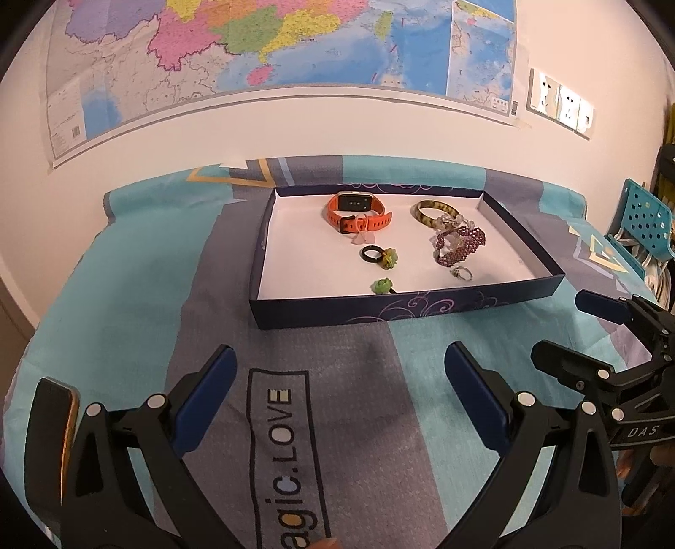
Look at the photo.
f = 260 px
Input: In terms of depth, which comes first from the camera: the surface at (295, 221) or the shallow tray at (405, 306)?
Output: It's the shallow tray at (405, 306).
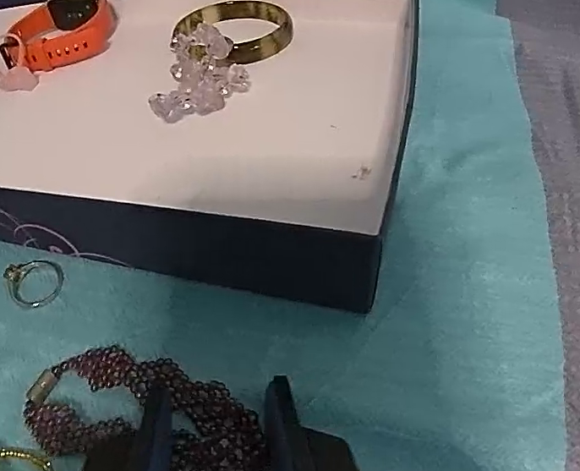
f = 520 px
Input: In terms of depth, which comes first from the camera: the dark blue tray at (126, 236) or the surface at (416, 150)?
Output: It's the dark blue tray at (126, 236).
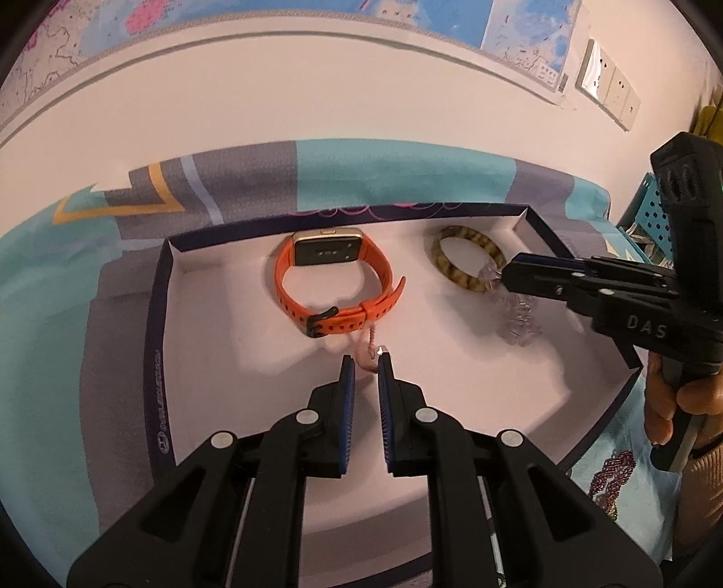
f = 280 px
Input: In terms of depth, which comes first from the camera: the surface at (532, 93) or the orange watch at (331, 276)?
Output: It's the orange watch at (331, 276).
